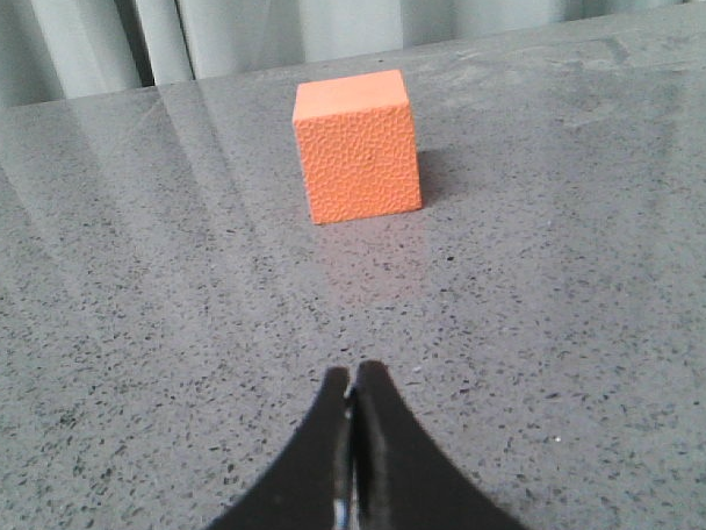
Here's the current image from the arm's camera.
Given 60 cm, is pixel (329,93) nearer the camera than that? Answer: Yes
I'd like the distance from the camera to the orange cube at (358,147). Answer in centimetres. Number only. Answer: 28.8
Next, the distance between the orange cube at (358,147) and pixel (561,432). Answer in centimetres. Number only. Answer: 16.8
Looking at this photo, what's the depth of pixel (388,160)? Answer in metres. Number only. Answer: 0.292
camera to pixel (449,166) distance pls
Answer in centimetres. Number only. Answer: 34.9
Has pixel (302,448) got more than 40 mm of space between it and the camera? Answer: Yes
